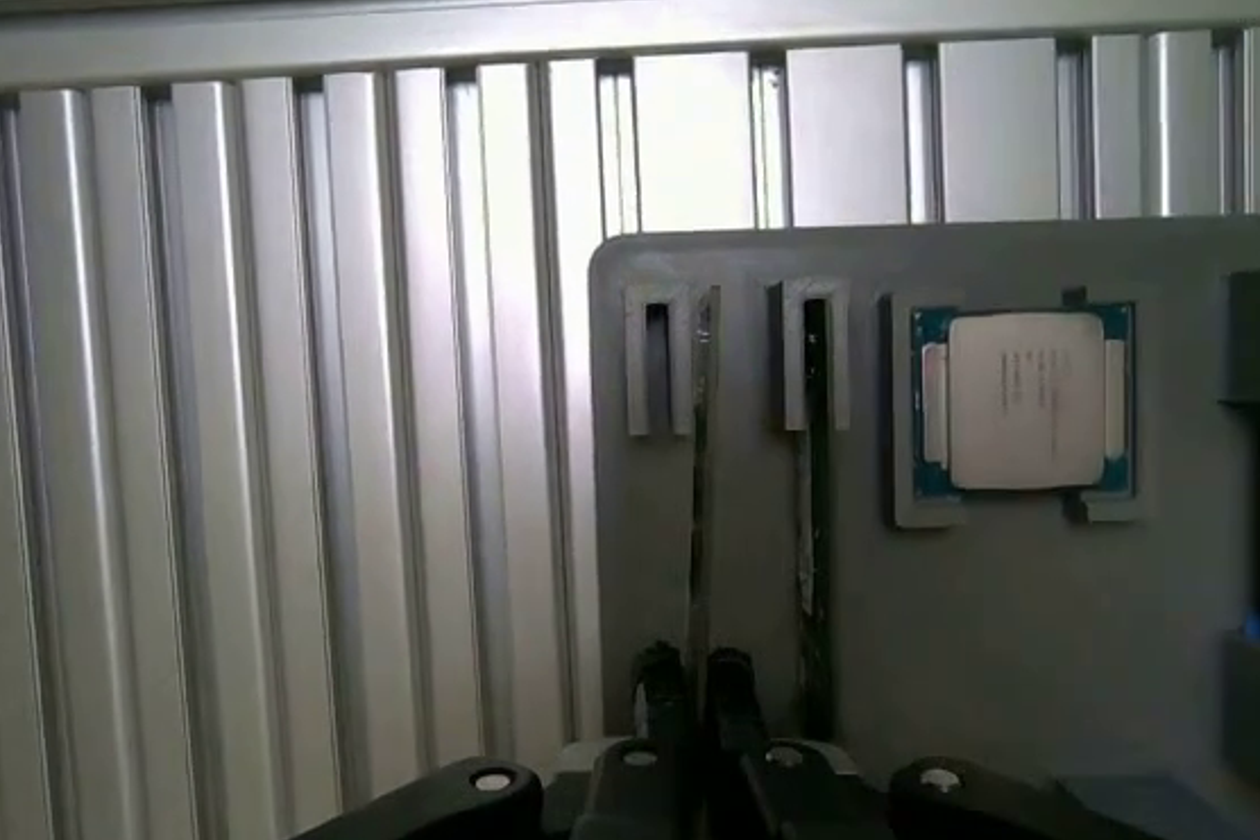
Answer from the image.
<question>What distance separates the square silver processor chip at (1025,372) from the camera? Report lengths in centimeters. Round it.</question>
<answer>21 centimeters</answer>
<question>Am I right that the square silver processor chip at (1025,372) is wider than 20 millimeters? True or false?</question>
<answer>true</answer>
